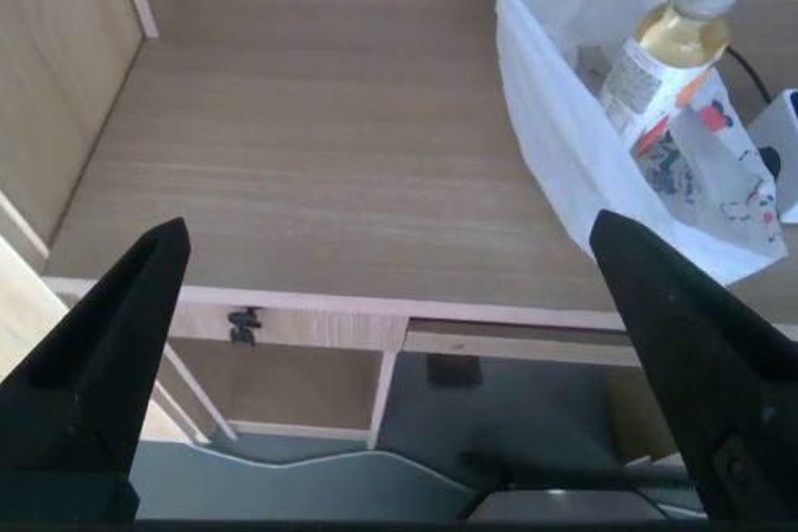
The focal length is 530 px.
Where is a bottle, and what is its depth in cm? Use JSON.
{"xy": [674, 48], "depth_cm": 39.9}
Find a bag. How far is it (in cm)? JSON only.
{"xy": [695, 188], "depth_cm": 45.6}
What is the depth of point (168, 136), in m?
0.517
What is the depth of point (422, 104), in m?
0.548
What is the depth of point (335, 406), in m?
0.957
